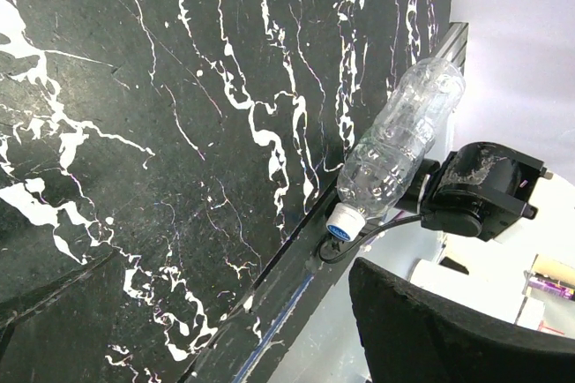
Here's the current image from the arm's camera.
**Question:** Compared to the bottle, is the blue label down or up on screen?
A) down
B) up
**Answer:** A)

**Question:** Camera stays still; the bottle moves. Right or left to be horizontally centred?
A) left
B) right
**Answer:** A)

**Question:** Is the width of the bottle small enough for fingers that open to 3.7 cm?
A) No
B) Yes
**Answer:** A)

